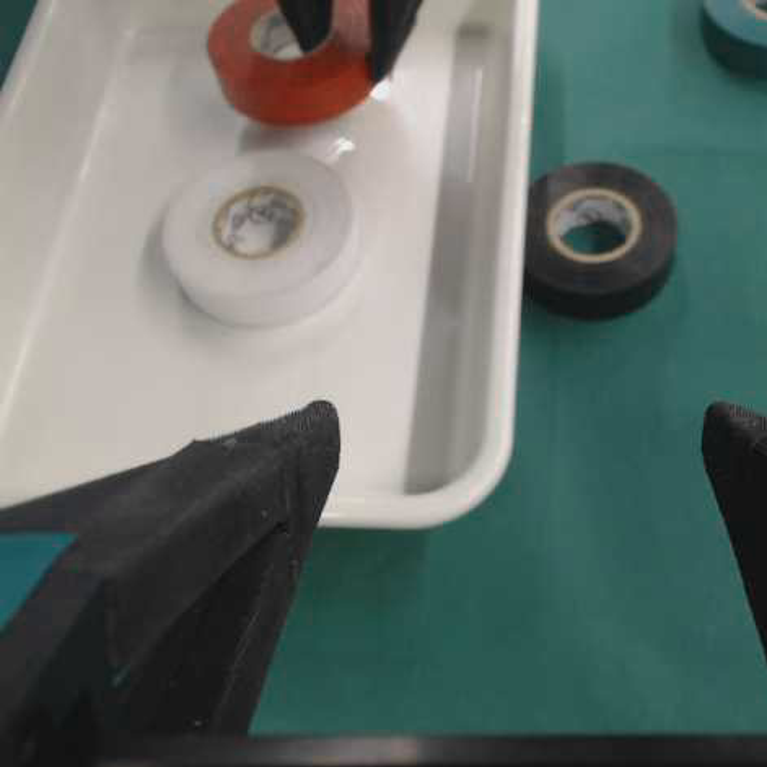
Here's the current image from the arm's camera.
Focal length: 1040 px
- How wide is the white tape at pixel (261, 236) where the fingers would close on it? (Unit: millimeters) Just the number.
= 75
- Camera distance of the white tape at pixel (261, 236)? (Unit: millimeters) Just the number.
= 430
